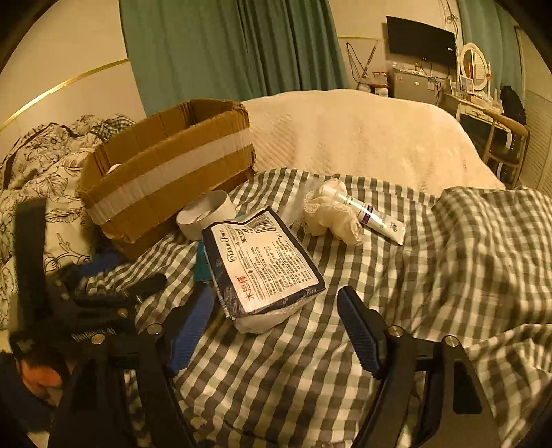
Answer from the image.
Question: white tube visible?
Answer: Yes

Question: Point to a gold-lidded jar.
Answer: No gold-lidded jar in view

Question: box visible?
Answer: Yes

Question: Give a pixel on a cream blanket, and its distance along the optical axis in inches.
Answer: (362,138), 14.5 inches

